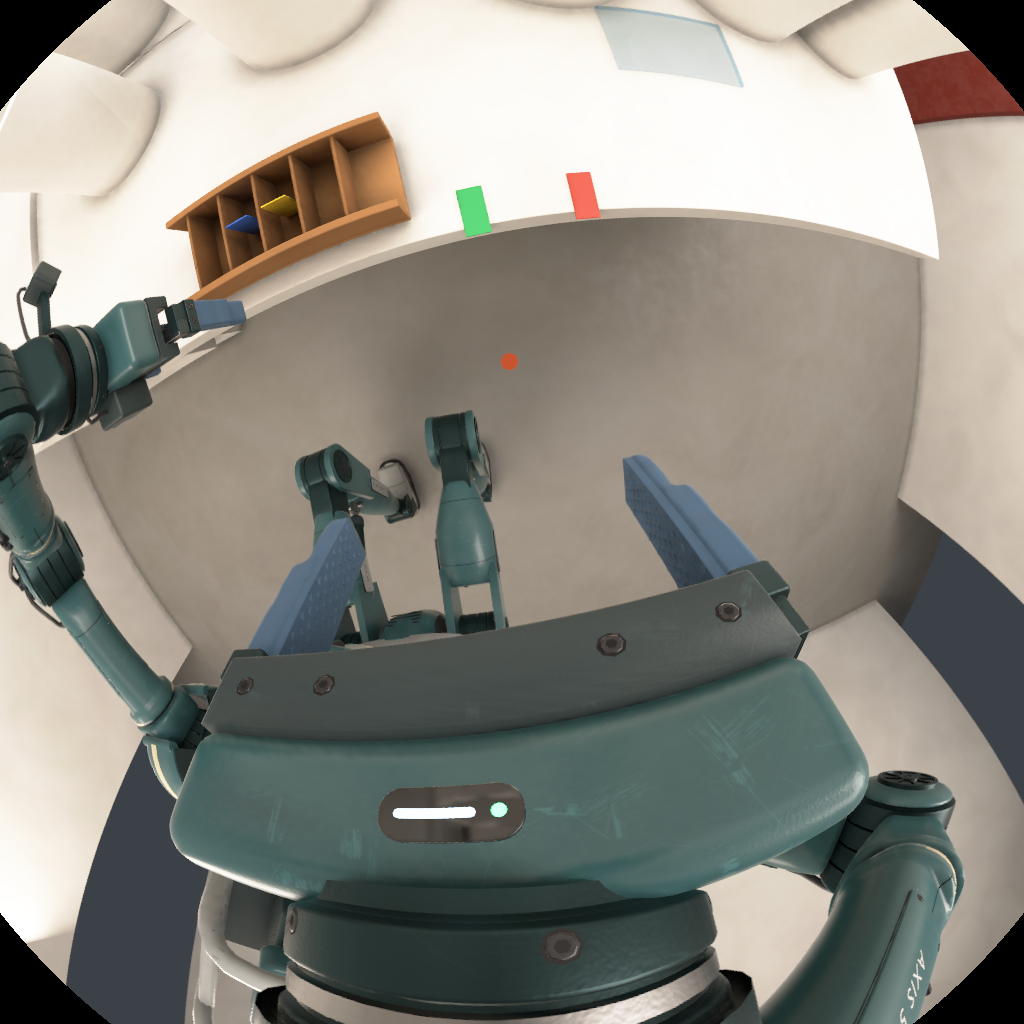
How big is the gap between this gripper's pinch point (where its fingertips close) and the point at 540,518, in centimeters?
117.9

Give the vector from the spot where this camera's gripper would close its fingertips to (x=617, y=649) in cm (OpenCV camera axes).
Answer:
(2.6, 2.2, -9.6)

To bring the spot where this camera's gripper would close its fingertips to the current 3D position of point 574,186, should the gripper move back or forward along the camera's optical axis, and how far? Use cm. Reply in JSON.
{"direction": "forward", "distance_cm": 16.3}

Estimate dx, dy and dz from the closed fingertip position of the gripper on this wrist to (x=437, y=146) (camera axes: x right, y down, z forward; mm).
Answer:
(-69, -389, 131)

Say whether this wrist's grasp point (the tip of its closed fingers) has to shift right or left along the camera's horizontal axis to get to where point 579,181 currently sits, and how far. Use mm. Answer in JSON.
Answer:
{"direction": "right", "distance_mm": 83}

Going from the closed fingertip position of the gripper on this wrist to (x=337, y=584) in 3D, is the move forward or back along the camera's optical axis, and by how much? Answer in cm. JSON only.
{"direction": "back", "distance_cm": 2.4}

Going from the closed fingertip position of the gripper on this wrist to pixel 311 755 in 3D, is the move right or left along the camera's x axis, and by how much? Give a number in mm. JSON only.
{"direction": "left", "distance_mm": 21}

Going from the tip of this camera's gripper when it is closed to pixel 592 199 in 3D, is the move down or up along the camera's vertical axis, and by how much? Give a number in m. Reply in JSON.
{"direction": "up", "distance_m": 0.336}

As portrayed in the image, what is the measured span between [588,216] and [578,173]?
54 mm

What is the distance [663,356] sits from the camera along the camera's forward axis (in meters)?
1.08

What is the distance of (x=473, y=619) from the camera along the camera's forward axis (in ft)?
2.28

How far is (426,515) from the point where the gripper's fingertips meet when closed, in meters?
1.17

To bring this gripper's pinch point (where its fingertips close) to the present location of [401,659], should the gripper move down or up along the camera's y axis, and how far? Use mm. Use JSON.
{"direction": "down", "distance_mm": 27}

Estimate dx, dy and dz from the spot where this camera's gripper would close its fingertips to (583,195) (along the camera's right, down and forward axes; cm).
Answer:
(8.7, -33.9, 16.8)

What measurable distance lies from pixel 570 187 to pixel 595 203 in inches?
1.28

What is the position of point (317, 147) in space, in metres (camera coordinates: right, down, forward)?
(-0.188, -0.353, 0.227)

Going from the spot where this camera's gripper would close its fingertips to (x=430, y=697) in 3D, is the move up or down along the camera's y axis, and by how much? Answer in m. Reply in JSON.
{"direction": "down", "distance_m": 0.030}

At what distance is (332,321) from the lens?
96.3 cm

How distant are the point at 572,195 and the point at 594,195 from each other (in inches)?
0.97

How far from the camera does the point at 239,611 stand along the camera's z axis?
1467 mm
